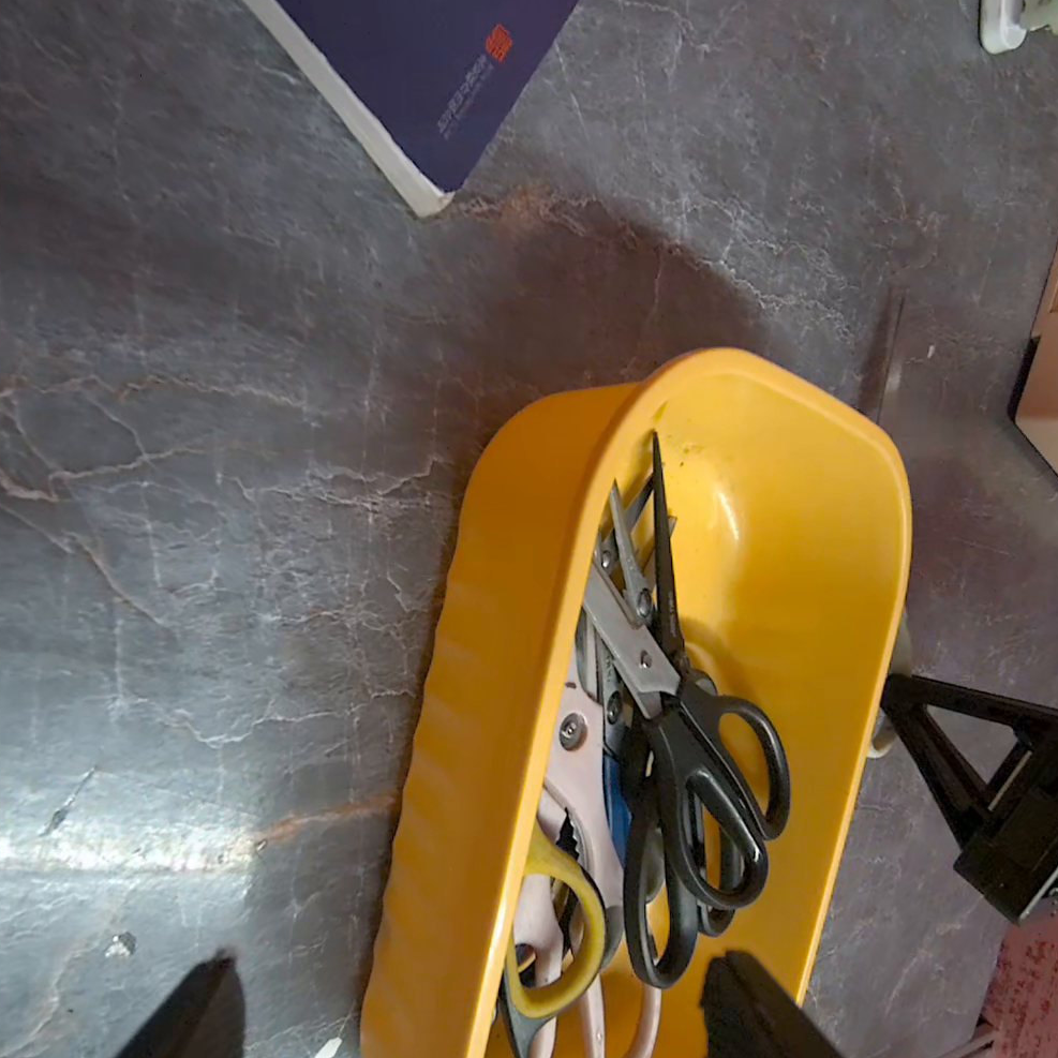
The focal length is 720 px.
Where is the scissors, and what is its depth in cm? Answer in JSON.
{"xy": [685, 781], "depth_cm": 24.0}
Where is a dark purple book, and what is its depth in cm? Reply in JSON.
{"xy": [420, 31], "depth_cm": 16.6}
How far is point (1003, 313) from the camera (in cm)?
41.1
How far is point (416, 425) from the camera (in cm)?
20.0
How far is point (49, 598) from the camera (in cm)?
15.5
